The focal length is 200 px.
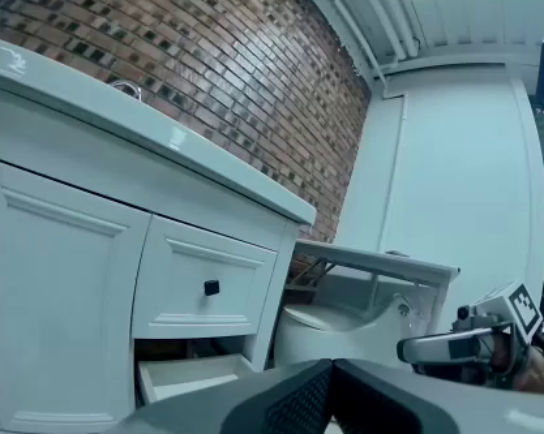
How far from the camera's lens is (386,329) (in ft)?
1.799

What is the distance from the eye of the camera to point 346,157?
1445 millimetres

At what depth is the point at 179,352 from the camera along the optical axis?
0.733m

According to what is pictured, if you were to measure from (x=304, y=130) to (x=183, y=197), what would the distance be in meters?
1.006

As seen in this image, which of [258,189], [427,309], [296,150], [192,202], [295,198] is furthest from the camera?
[296,150]

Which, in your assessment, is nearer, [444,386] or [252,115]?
[444,386]

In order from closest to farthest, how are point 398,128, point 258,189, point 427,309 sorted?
1. point 258,189
2. point 427,309
3. point 398,128

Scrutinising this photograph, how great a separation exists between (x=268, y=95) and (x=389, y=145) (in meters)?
0.974

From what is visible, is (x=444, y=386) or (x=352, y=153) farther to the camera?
(x=352, y=153)

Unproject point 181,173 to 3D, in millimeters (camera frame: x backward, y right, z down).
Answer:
(-363, -163, -80)

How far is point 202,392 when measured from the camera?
0.202 feet

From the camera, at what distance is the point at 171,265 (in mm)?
351

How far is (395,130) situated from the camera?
1.352m

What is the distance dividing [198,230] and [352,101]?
169.0cm

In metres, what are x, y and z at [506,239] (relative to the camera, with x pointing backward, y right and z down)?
(-0.586, 1.230, 0.049)

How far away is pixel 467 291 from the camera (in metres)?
0.655

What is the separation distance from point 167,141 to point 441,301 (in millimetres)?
812

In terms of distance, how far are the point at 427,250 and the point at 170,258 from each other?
1.210 meters

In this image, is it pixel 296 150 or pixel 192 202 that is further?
pixel 296 150

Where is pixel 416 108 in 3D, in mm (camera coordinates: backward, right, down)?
(-1284, 1108, -960)

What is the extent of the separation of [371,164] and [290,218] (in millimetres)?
1198

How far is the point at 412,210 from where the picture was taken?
1047 mm

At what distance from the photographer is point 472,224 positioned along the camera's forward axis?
2.473ft
